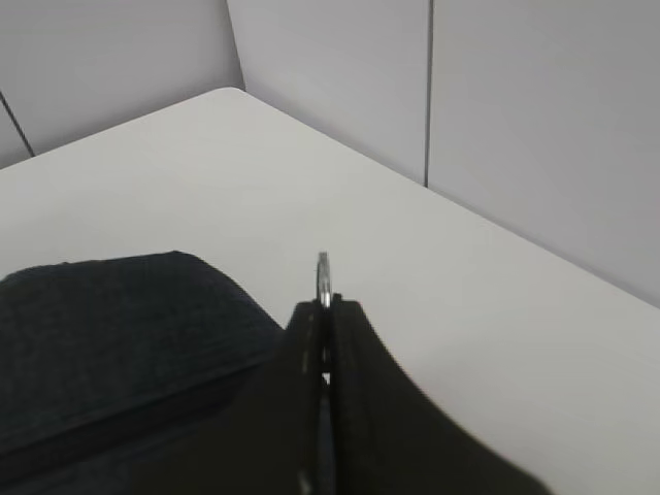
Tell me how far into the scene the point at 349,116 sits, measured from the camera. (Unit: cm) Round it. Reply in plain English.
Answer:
In camera coordinates, the point at 349,116 has a depth of 62 cm.
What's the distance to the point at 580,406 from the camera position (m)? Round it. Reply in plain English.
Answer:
Along the camera's viewing axis, the point at 580,406 is 0.32 m out.
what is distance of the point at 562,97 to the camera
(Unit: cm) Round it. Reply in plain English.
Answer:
Looking through the camera, the point at 562,97 is about 38 cm away.
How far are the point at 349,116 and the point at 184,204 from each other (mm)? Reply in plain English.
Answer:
In the real scene, the point at 349,116 and the point at 184,204 are separated by 222 mm, point to point.
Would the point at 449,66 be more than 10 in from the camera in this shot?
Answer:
Yes
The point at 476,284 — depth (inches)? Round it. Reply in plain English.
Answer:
Looking through the camera, the point at 476,284 is about 17 in away.
